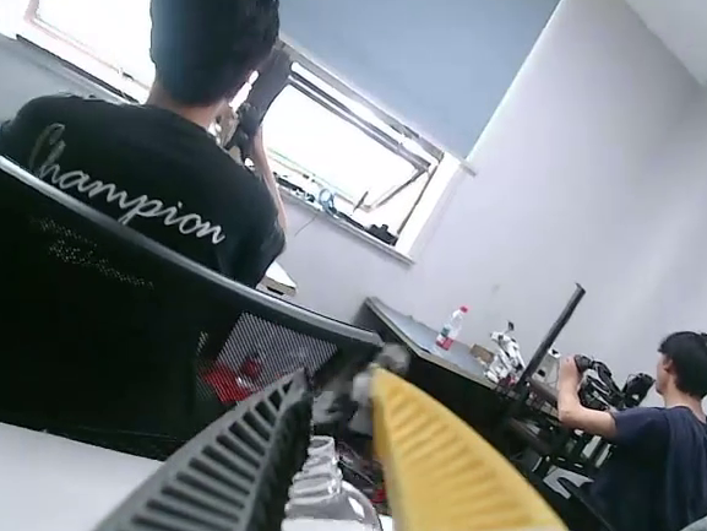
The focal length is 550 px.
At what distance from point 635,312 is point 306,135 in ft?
6.743

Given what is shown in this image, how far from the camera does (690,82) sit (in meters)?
2.940

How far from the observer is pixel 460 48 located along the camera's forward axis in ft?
7.721

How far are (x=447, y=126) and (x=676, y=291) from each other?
1.623m

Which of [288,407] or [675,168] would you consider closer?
[288,407]

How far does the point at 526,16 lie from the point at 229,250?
2125 mm

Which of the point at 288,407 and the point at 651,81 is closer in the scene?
the point at 288,407

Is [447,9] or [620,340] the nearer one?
[447,9]

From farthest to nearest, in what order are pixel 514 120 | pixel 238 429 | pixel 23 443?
pixel 514 120
pixel 23 443
pixel 238 429

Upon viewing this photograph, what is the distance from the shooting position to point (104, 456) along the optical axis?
1.889ft

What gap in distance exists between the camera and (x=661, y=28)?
278.3 cm

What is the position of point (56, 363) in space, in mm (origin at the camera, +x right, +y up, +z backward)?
(-370, -122, -695)

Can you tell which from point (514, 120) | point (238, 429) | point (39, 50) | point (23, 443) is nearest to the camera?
point (238, 429)

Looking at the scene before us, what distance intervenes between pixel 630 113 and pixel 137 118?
108.52 inches

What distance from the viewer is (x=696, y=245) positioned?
2.986 metres

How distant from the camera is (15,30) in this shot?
1.918 m

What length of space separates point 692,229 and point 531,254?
942mm

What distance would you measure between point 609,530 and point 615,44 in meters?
2.241

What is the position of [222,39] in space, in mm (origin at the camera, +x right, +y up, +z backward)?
(-180, 309, -762)

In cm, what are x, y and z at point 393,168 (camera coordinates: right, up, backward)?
(18.7, 44.6, -254.8)

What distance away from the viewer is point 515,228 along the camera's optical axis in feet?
9.138

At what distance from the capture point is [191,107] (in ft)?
2.682

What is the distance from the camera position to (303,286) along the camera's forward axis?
8.147 ft
